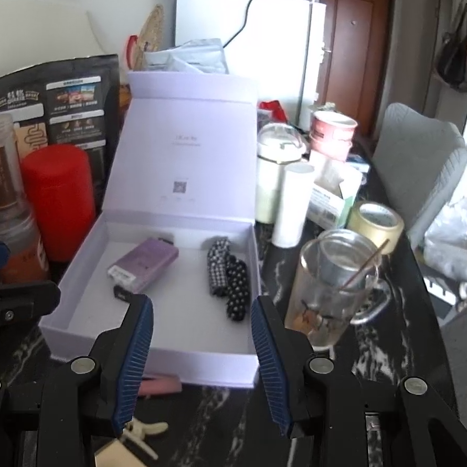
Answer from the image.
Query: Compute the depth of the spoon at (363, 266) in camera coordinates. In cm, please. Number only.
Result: 30.9
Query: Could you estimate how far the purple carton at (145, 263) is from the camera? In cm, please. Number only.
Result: 39.4
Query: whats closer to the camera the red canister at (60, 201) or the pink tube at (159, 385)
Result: pink tube
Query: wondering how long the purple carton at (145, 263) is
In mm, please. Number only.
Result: 95
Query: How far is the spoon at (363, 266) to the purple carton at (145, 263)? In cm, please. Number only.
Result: 25.6
